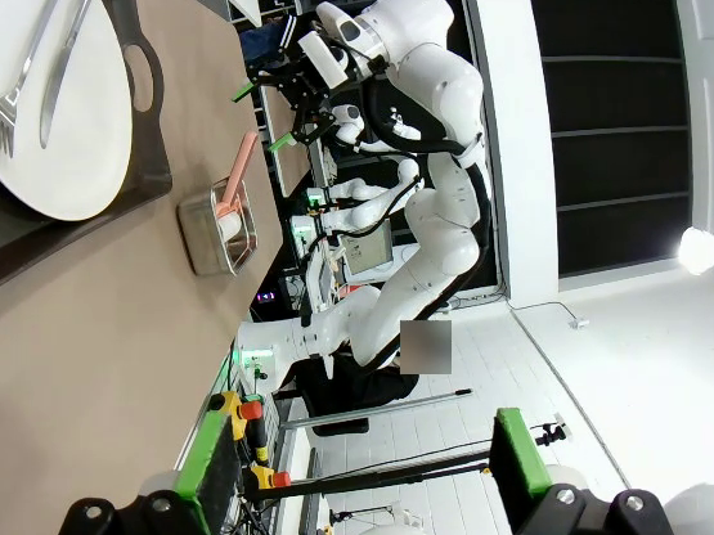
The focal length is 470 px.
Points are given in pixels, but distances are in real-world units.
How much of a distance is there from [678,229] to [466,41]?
11.162ft

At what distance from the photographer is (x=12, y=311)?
257 mm

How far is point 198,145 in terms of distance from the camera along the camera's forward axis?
70.3 centimetres

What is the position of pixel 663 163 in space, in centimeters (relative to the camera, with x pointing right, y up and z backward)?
(357.0, 125.5, -456.7)

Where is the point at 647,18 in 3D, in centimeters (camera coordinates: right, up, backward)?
(329.1, 288.6, -406.2)

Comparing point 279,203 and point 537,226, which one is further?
point 537,226

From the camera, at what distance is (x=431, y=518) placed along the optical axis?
8.580 feet

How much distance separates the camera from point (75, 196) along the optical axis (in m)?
0.326

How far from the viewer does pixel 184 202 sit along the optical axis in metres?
0.576

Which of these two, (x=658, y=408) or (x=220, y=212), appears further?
(x=658, y=408)

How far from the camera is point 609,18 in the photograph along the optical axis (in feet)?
13.516

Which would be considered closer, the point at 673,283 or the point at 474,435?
the point at 474,435

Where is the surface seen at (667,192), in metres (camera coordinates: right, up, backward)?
(3.677, 0.939, -4.666)

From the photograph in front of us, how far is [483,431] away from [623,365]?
4.631ft

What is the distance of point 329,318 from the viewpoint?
1.145 meters

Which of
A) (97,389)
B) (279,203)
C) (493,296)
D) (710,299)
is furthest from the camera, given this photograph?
(493,296)

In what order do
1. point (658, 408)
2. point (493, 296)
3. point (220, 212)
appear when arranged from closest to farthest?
point (220, 212) → point (658, 408) → point (493, 296)

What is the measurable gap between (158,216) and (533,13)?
4956mm

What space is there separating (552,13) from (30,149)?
17.144 feet

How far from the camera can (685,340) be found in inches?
138.52

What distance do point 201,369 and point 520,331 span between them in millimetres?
4409

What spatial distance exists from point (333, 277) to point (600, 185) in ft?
11.365

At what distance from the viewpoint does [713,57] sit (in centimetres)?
363.0
